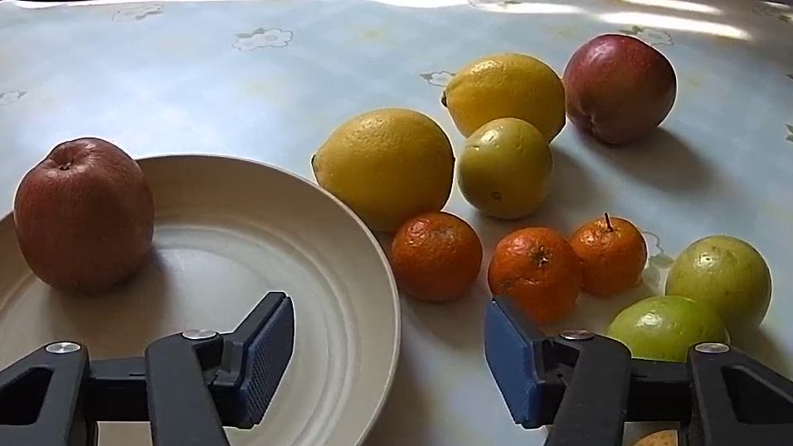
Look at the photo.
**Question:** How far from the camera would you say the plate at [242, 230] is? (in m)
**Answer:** That's 0.284 m.

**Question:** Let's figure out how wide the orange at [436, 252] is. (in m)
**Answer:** Something like 0.038 m.

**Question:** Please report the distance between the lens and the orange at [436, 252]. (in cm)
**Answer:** The orange at [436, 252] sits about 24.7 cm away.

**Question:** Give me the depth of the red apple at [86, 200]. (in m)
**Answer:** Roughly 0.225 m from the viewpoint.

